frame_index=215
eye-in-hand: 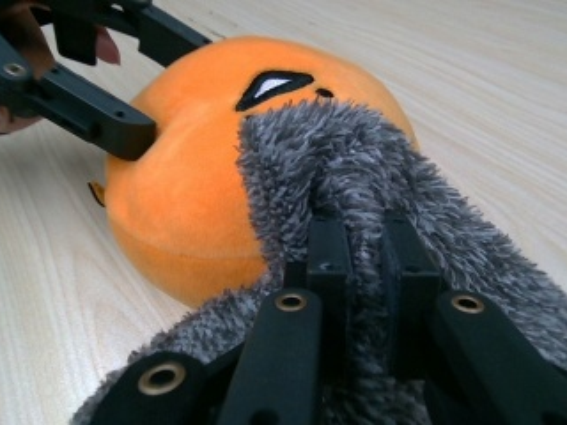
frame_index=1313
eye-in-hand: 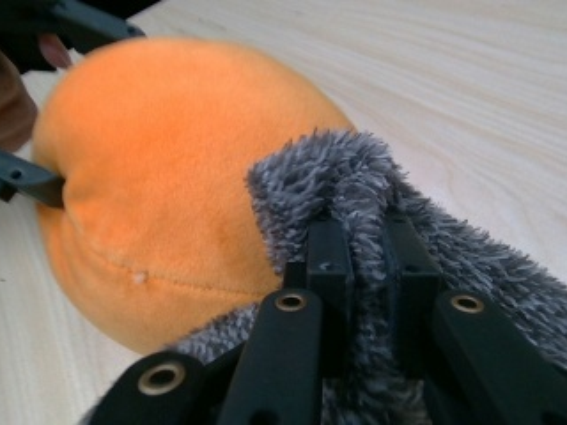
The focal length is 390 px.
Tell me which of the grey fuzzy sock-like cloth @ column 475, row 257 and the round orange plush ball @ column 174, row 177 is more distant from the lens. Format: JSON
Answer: {"result": "round orange plush ball"}
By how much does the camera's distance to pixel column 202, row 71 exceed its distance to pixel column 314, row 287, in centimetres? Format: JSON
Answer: {"result_cm": 5.9}
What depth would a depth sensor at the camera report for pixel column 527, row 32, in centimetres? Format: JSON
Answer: {"result_cm": 25.4}
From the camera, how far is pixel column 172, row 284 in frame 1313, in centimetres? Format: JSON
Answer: {"result_cm": 12.0}
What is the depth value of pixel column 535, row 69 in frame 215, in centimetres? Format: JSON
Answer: {"result_cm": 28.7}
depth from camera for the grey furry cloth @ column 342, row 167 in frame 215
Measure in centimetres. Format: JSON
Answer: {"result_cm": 11.2}
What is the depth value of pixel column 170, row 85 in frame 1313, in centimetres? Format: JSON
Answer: {"result_cm": 12.9}
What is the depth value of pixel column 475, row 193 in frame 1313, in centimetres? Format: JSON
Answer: {"result_cm": 18.3}
